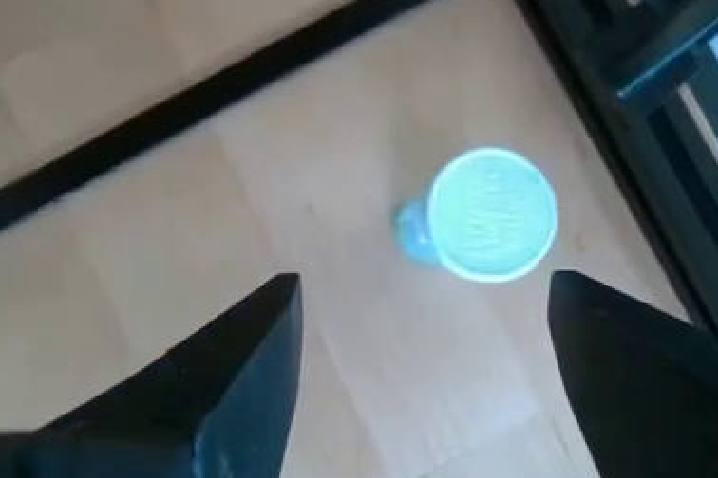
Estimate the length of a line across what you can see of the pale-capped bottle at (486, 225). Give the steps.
Physical size ≈ 2.6 cm
Edge pixels: (435, 174), (530, 270)
Apparent size = √((530 − 435)² + (270 − 174)²) = 135 px
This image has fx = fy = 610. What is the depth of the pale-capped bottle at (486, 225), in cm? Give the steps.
Distance from the camera = focal length × physical size / apparent size = 610 × 2.6 / 135 = 11.7 cm
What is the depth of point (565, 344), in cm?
9.9
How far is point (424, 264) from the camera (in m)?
0.180
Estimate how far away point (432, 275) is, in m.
0.181
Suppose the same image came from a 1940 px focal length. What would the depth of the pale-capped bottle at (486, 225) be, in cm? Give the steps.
Distance from the camera = focal length × physical size / apparent size = 1940 × 2.6 / 135 = 37.4 cm
